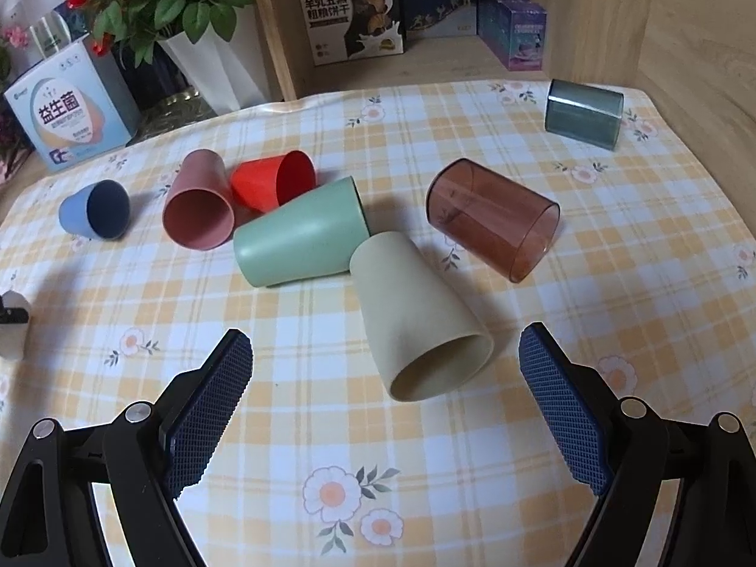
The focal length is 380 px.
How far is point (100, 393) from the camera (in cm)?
25.4
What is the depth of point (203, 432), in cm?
7.7
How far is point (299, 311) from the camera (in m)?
0.298
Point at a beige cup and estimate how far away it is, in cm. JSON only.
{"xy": [427, 341], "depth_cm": 19.6}
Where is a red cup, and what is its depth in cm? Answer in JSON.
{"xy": [265, 184], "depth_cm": 32.7}
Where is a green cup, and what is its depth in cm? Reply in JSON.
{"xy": [312, 236], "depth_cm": 27.6}
